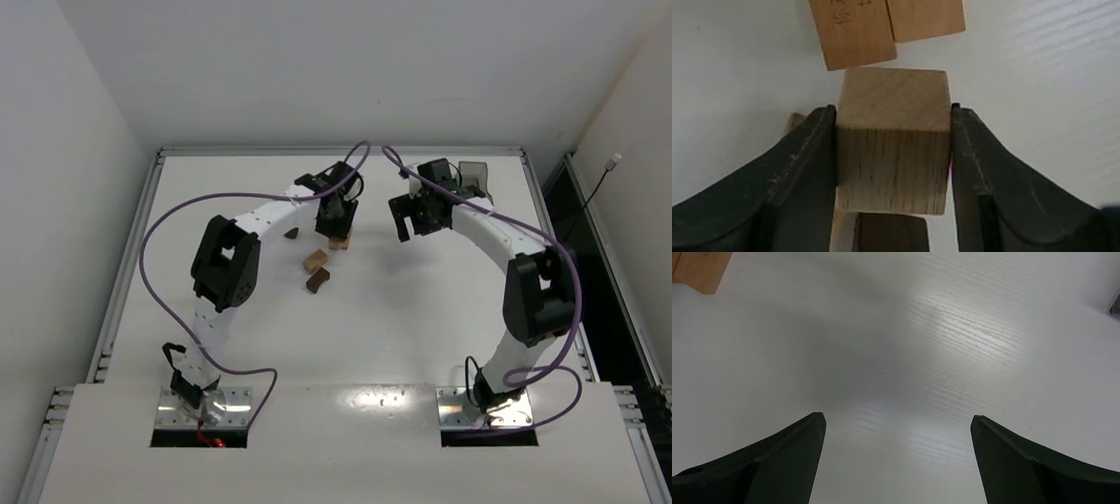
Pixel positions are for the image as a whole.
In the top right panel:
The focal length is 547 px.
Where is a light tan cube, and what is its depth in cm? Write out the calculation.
Position in the image: (894, 157)
Edge pixels: (891, 213), (895, 68)
Span in the image = √((895 - 891)² + (213 - 68)²) = 145 px
Real span ≈ 3.7 cm
Distance from the camera = focal length × real span / span in the image = 547 × 3.7 / 145 = 14.0 cm
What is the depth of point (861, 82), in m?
0.142
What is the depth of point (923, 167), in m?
0.130
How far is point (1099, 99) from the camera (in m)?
0.213
